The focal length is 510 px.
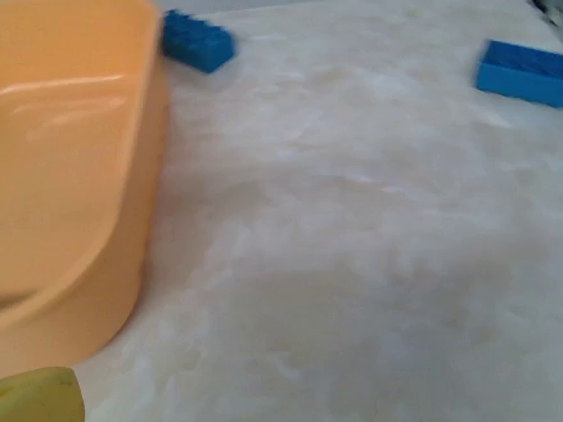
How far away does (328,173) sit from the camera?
300 mm

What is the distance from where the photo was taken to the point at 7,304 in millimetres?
260

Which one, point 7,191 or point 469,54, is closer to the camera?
point 7,191

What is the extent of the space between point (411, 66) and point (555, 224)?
16.1cm

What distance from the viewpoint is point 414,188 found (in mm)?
285

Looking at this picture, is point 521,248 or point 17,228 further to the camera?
point 17,228

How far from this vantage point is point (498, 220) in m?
0.264

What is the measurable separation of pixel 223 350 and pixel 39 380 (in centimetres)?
15.3

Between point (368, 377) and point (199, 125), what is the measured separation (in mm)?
198

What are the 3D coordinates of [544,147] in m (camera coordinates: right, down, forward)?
(0.162, -0.039, 0.296)

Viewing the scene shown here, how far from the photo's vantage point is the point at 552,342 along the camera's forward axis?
218mm

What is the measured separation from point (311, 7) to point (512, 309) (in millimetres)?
305

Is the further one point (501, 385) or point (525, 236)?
point (525, 236)

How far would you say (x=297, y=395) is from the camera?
0.217 metres

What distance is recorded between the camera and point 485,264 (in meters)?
0.248

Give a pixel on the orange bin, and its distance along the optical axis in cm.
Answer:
(19, 184), 31.5 cm

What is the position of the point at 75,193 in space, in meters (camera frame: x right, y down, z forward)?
(-0.119, -0.010, 0.306)

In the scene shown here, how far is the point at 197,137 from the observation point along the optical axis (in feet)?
1.091
